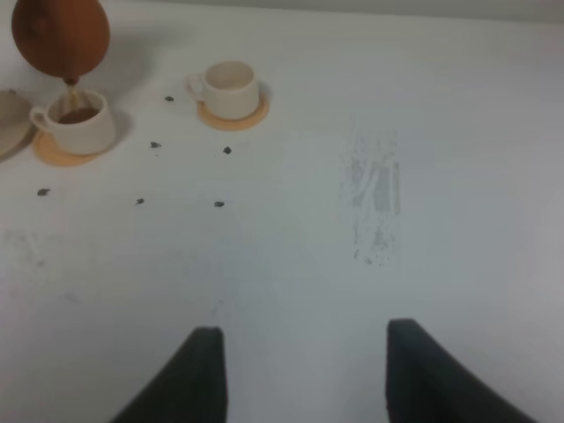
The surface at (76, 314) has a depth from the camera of 38.7 cm.
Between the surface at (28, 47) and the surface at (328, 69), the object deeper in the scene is the surface at (328, 69).
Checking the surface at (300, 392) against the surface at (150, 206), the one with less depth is the surface at (300, 392).
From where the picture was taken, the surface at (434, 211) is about 44.7 cm away.
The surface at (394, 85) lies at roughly 57.8 cm from the camera.
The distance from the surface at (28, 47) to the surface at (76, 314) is 23.3 cm.
